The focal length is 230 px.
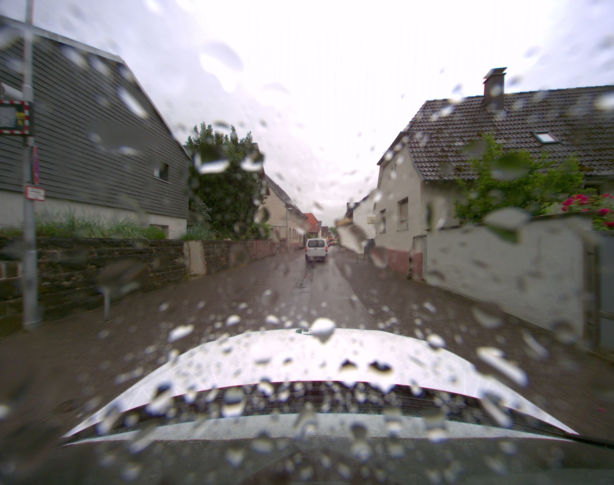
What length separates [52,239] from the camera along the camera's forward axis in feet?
13.4

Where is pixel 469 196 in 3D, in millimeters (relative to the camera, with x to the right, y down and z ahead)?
(4460, -1240, 6482)

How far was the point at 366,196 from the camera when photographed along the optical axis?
2693cm

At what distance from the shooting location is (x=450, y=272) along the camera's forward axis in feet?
21.0

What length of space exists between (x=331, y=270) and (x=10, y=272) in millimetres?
10196

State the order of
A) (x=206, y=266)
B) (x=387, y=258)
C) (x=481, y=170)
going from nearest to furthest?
(x=481, y=170)
(x=206, y=266)
(x=387, y=258)

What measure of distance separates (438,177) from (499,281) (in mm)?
4362

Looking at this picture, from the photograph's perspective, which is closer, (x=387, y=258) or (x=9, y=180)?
(x=9, y=180)

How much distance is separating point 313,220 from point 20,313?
2539 inches

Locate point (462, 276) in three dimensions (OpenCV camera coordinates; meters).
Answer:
(3.86, 0.90, 5.87)

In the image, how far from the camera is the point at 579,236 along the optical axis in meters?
3.30

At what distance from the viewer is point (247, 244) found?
48.5 feet

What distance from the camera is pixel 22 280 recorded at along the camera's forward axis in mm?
3644

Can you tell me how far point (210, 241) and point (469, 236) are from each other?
9.33 m

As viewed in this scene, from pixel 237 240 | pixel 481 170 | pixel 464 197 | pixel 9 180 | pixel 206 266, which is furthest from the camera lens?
pixel 237 240

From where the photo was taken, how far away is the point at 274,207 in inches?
1345

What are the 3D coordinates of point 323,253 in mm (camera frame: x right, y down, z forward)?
(951, 939, 17190)

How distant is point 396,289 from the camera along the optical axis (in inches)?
278

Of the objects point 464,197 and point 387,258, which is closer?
point 464,197

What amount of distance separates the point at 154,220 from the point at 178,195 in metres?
1.74

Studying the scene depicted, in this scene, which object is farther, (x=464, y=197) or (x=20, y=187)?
(x=464, y=197)

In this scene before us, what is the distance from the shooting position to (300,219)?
46.6 m

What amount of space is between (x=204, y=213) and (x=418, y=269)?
980 cm
